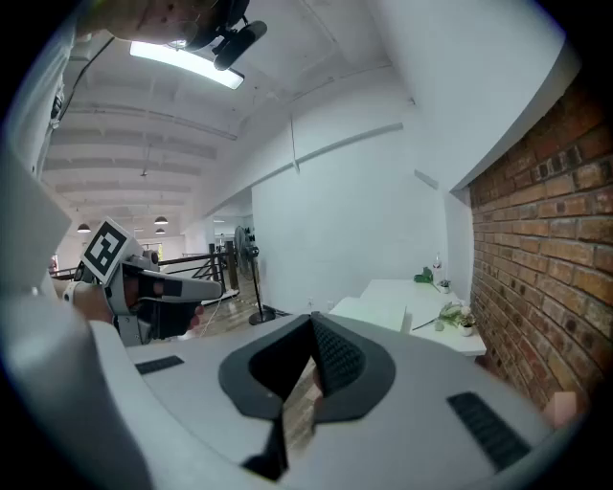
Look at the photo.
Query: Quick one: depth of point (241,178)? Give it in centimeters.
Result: about 248.6 centimeters
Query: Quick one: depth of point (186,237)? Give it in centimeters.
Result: about 407.1 centimeters
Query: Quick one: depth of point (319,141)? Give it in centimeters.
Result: about 149.9 centimeters
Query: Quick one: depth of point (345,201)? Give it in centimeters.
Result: about 144.2 centimeters
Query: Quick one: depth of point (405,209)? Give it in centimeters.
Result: about 111.9 centimeters
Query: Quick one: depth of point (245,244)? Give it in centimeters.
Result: about 201.0 centimeters
